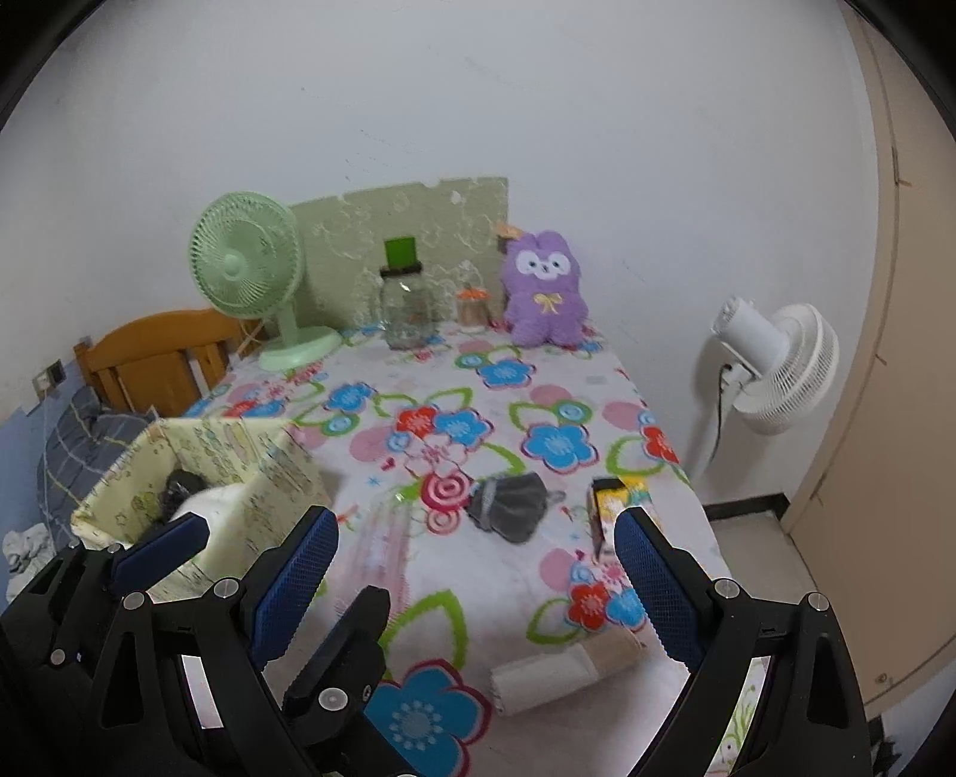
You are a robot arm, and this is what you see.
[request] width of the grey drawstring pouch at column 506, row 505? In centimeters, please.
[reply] approximately 5.4 centimeters
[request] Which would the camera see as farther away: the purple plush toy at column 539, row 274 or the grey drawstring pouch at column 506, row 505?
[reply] the purple plush toy
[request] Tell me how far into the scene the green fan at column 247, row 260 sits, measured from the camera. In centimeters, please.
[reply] approximately 44.2 centimeters
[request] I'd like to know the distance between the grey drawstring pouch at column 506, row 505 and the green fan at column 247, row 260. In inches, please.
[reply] approximately 19.7 inches
